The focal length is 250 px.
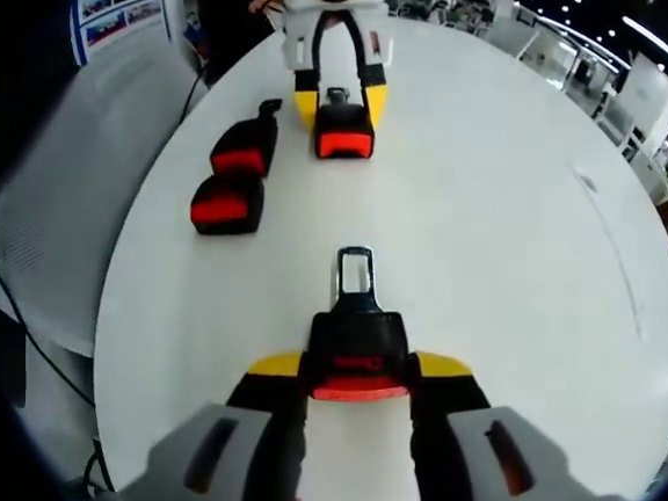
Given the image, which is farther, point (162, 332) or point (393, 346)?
point (162, 332)

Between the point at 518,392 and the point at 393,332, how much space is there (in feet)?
0.36

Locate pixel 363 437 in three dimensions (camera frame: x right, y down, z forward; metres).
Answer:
(0.015, 0.105, 0.108)

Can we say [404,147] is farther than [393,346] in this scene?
Yes

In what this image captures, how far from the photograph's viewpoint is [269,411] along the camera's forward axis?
0.07 m

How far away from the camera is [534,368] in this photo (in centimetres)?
11.6

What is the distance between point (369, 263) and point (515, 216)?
15.1cm

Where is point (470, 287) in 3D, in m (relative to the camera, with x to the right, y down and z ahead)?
(0.094, 0.026, 0.150)

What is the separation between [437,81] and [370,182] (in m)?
0.31

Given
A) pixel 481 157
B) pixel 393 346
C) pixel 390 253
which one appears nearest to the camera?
pixel 393 346

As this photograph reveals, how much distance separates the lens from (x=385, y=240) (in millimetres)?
169

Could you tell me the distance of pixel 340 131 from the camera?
7.33 inches

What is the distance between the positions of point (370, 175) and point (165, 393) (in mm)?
233

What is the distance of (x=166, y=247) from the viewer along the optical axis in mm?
170

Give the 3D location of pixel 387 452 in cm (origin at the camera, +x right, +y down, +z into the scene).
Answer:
(2.8, 11.6, 10.2)

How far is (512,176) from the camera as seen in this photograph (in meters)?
0.21

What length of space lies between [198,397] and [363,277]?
134 millimetres

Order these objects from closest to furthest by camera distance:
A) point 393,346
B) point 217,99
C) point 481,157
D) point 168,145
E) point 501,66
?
point 393,346
point 481,157
point 168,145
point 217,99
point 501,66

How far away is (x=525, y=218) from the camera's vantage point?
0.18 metres

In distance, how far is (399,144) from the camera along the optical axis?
223 mm

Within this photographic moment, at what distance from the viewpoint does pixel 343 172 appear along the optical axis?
0.20 meters

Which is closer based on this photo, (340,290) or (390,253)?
(340,290)
